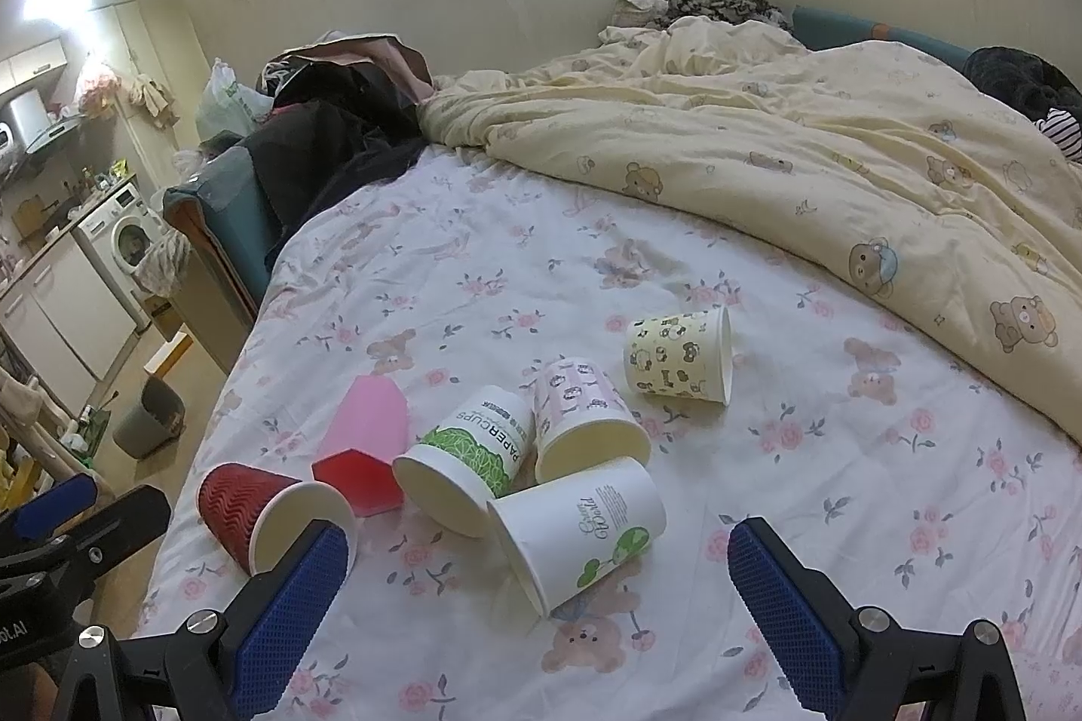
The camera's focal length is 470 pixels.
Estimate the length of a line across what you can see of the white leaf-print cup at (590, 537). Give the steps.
True span: about 5.6 cm
Edges: (555, 480), (610, 571)
Span in the image = sqrt((610 - 555)^2 + (571 - 480)^2) = 106 px
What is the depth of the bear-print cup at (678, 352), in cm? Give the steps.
True span: about 5.7 cm
Edges: (678, 314), (678, 396)
Span in the image = 396 - 314 = 82 px
Depth = focal length * true span / span in the image = 470 * 5.7 / 82 = 32.7 cm
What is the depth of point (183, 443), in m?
1.198
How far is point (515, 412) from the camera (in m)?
0.300
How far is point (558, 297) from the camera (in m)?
0.450
